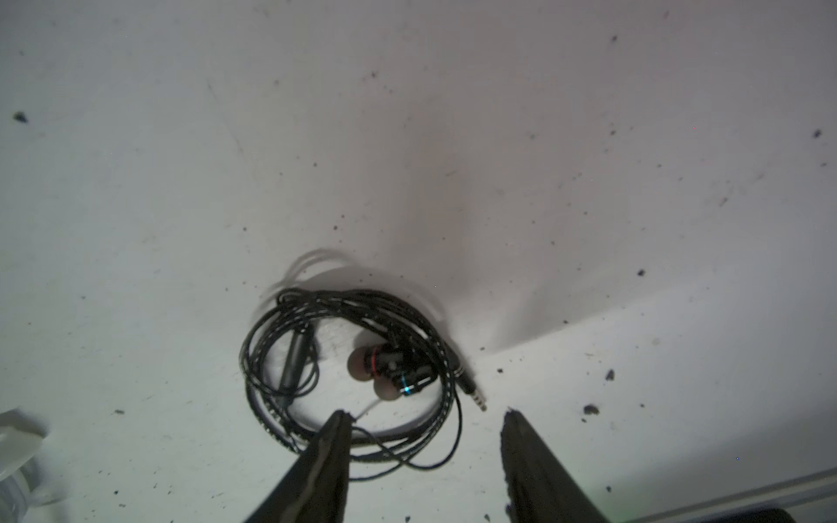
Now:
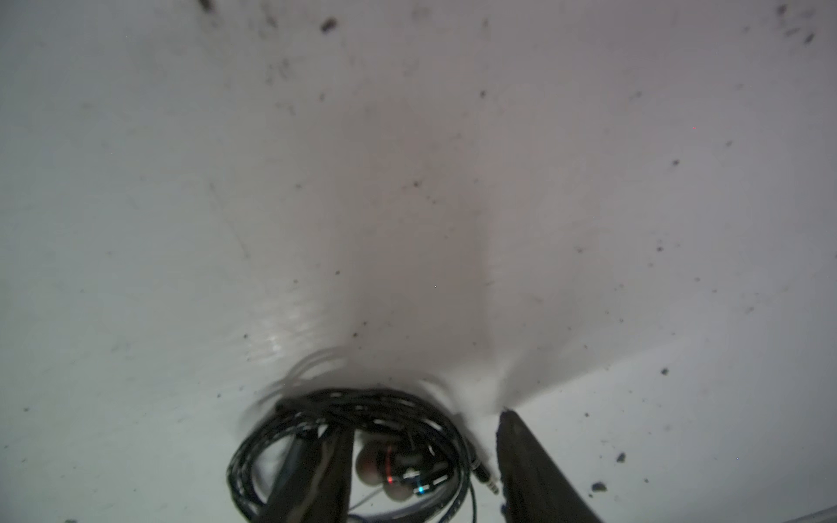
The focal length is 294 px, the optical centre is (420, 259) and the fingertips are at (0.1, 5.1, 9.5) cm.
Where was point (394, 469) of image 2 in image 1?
[380, 362]
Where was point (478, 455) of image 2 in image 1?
[462, 366]
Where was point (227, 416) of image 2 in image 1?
[236, 316]
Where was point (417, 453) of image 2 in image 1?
[399, 351]
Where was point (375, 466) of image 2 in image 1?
[362, 362]
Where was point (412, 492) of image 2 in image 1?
[399, 392]
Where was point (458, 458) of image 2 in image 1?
[441, 363]
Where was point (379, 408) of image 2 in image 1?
[367, 306]
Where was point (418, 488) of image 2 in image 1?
[404, 388]
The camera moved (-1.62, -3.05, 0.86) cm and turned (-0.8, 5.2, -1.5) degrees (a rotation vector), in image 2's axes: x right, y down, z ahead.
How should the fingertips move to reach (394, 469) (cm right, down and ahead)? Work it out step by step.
In image 1: (380, 362)
Lens distortion: small
With the camera's turn undone = (380, 362) rotated by (0.8, -5.2, 1.5) degrees = (350, 358)
Shift in y = 358 - 469 = -111 px
Pixels from centre = 358 - 259 = 99 px
Depth = (focal length * move down - pixels from centre * move ahead) / shift = (294 * (-3.05) - 99 * 0.86) / (-111) = (-896.7 - 85.14) / (-111) = -981.84 / (-111) = 8.8 cm
Right of the camera: about -0.8 cm
Down from the camera: about 5.9 cm
Offset = (right, down, depth) - fingertips = (-0.8, 5.9, 8.8) - (0.1, 5.1, 9.5) = (-0.9, 0.8, -0.7) cm
Would the fingertips close on that exact spot? yes
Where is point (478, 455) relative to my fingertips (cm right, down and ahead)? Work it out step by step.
In image 1: (462, 366)
Lens distortion: small
With the camera's turn undone = (462, 366) rotated by (0.8, -5.2, 1.5) degrees = (432, 361)
Shift in y = 361 - 455 = -94 px
Pixels from centre = 361 - 259 = 102 px
Depth = (focal length * move down - pixels from centre * move ahead) / shift = (294 * (-3.05) - 102 * 0.86) / (-94) = (-896.7 - 87.72) / (-94) = -984.42 / (-94) = 10.5 cm
Right of the camera: about 2.1 cm
Down from the camera: about 6.5 cm
Offset = (right, down, depth) - fingertips = (2.1, 6.5, 10.5) - (0.1, 5.1, 9.5) = (2.0, 1.4, 1.0) cm
Would the fingertips close on that exact spot? maybe
